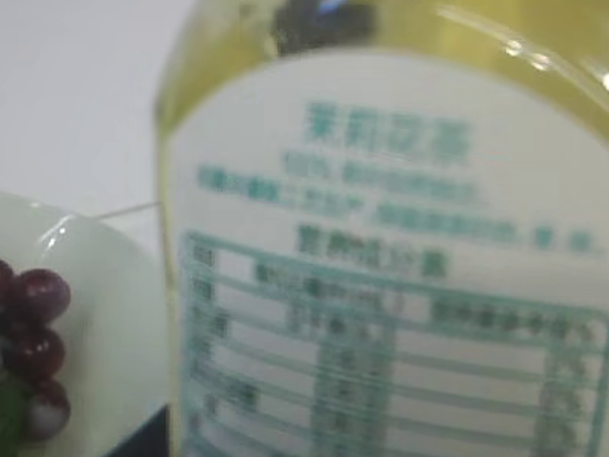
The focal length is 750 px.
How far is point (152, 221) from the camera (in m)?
0.385
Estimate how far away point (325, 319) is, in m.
0.073
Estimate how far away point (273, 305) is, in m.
0.075
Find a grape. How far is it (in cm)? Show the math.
Position in the image: (37, 298)
Opposite edges: (31, 320), (47, 271)
Size in the image = sqrt((47 - 31)^2 + (320 - 271)^2) = 52 px
Physical size: about 1.6 cm
Depth = focal length * physical size / size in the image = 750 * 1.6 / 52 = 23.1 cm
